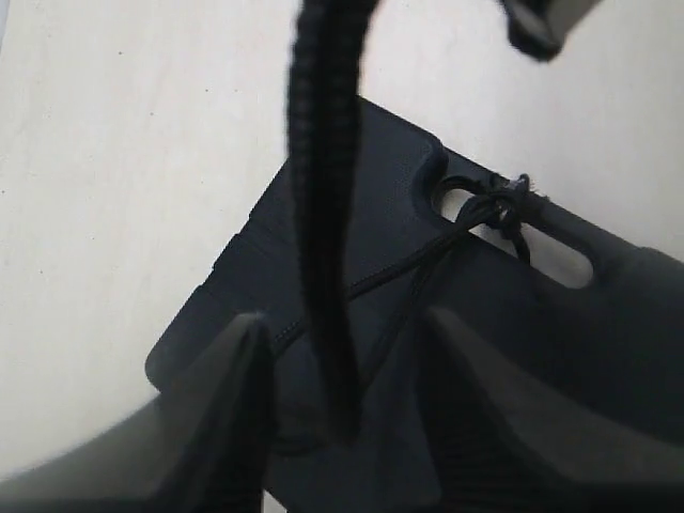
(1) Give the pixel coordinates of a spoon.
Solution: I don't see a spoon.
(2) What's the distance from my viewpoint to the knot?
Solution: 28 centimeters.
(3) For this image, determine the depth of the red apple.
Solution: No red apple in view, so I can't say.
